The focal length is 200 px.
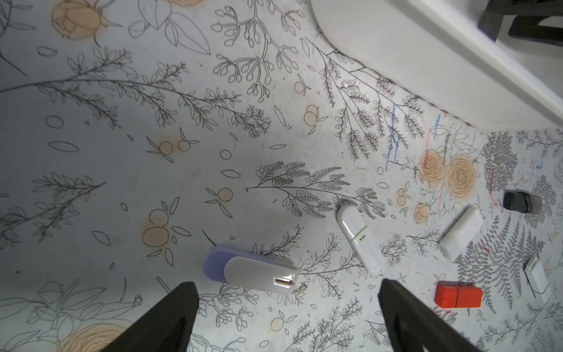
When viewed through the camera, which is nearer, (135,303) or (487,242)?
(135,303)

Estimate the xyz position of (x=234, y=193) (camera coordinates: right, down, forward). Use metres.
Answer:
(-0.030, 0.010, 0.120)

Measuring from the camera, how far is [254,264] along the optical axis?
12.3cm

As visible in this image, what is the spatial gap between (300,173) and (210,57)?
84mm

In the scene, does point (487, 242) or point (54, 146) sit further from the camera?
point (487, 242)

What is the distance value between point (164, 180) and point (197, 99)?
4.6cm

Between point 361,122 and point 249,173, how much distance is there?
3.55 inches

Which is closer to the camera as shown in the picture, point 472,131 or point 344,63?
point 344,63

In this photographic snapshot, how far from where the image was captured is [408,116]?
6.35 inches

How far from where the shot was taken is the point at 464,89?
137 mm

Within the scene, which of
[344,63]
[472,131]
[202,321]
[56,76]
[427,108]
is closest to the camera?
[56,76]

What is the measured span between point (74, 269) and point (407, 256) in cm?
22.2

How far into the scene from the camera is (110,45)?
9.8cm

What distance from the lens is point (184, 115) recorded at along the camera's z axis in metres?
0.11

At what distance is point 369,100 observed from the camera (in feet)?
0.49

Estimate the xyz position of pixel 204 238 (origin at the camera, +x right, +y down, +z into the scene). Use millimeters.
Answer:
(-46, 34, 115)

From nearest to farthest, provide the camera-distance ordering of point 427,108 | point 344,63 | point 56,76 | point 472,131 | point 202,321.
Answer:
point 56,76 → point 202,321 → point 344,63 → point 427,108 → point 472,131

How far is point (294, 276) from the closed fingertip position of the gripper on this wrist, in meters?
0.04

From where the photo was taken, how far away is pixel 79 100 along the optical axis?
3.75 inches

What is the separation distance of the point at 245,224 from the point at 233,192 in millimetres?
21

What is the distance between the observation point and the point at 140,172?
10.4cm

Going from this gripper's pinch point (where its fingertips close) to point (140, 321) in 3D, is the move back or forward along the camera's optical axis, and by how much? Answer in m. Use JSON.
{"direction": "back", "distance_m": 0.026}

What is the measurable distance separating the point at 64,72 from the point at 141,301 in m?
0.11

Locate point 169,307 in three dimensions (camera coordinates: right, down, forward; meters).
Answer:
(-0.045, 0.048, 0.077)

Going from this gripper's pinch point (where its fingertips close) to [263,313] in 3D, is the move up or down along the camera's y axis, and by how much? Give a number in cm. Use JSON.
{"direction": "down", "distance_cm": 3.4}

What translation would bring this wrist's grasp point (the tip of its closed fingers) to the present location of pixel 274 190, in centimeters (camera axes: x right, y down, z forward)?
(-0.6, -4.2, 3.3)

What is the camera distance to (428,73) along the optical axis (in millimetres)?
131
